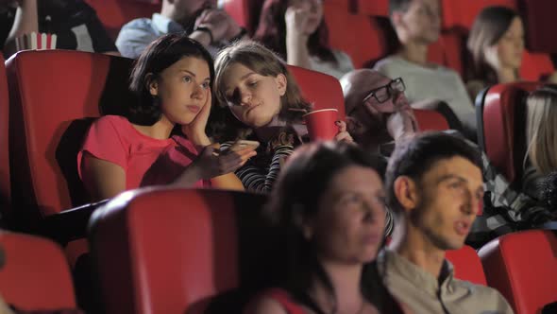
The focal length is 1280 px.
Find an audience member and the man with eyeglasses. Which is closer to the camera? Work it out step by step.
Audience member: pixel (155, 122), depth ≈ 370.1 cm
Man with eyeglasses: pixel (377, 109), depth ≈ 443.5 cm
Comparison: 370.1 < 443.5
Closer: audience member
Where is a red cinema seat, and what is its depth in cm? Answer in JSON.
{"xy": [58, 135], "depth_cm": 358.7}
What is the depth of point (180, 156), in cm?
366.7
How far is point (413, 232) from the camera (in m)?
3.131
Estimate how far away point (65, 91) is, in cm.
364.5
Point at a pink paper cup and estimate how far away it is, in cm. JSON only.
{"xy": [322, 124], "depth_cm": 345.9}
